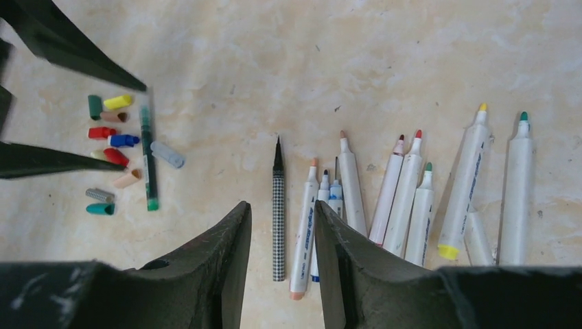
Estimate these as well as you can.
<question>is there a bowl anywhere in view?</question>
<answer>No, there's no bowl in view.</answer>
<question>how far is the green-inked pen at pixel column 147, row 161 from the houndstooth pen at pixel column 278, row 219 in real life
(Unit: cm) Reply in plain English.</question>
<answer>roughly 16.0 centimetres</answer>
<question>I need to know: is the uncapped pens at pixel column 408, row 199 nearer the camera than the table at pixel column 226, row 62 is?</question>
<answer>Yep</answer>
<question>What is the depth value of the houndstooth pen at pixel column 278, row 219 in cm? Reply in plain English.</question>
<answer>Somewhere near 24.5 centimetres.</answer>
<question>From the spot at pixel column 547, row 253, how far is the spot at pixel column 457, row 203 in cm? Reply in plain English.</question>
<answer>I get 6.3 centimetres.</answer>
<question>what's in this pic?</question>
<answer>Uncapped markers, a few other pens and some loose colored caps on a light tan surface, with black gripper fingers at the edges.</answer>
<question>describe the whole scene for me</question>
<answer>A pale, mottled tan surface has a spread of markers and pens lying on it, mostly white-bodied with colored tips. A loose group of small colored caps lies on the left around a dark green pen. Black gripper fingers show at the left and bottom edges.</answer>
